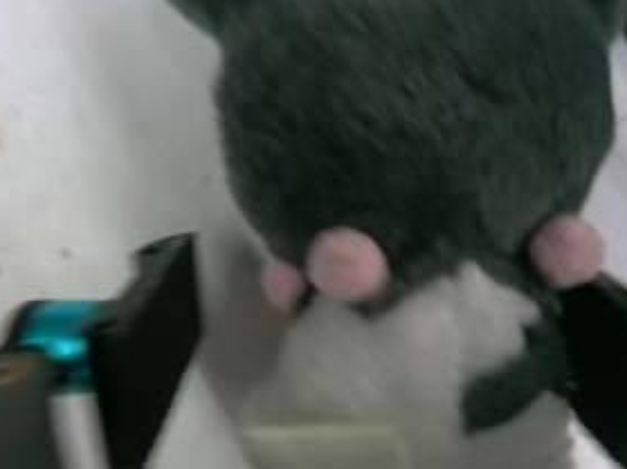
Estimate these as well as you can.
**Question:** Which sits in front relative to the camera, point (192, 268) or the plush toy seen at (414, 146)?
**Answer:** The plush toy seen at (414, 146).

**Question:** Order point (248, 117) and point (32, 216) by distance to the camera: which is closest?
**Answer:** Point (248, 117).

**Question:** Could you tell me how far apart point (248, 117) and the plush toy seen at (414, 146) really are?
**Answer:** 0.9 inches.

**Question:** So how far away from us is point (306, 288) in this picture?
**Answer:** 2.6 inches.

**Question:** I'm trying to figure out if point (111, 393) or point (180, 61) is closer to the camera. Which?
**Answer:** Point (111, 393).

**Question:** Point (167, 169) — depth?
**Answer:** 4.3 inches.

